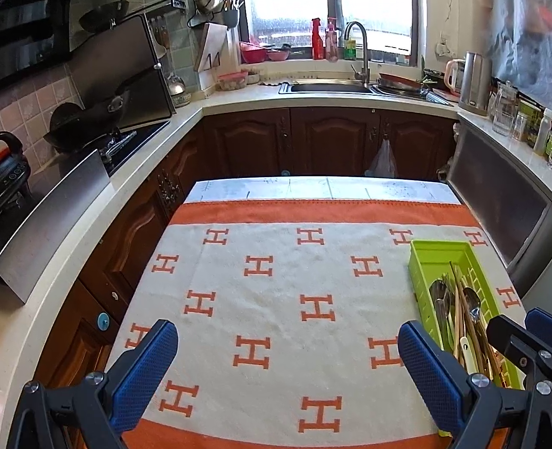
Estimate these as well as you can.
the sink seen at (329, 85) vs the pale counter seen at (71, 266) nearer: the pale counter
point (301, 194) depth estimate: 58.4 centimeters
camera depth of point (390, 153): 102.0 centimeters
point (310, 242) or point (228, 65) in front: point (310, 242)
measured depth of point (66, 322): 32.7 centimeters
